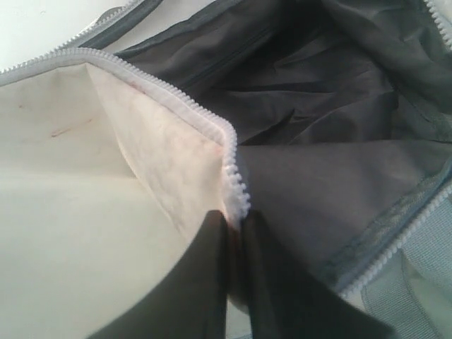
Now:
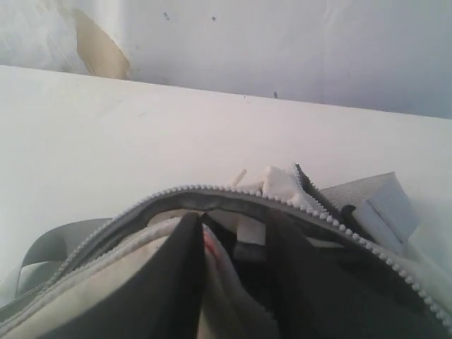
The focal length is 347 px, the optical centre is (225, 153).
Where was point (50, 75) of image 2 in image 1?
out of view
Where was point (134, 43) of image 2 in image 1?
out of view
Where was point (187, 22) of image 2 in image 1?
out of view
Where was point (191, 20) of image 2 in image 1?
out of view
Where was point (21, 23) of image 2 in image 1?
out of view
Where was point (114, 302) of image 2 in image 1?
on the gripper
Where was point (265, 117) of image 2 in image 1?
out of view
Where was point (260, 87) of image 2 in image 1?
out of view
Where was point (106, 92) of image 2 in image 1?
out of view
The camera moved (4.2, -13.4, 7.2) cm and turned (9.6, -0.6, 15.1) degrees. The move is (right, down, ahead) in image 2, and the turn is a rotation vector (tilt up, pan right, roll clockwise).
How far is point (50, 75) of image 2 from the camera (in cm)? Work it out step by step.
In image 1: out of view, so can't triangulate
Depth: about 61.2 cm
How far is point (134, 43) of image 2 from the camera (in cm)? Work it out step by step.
In image 1: out of view, so can't triangulate
Depth: about 54.5 cm
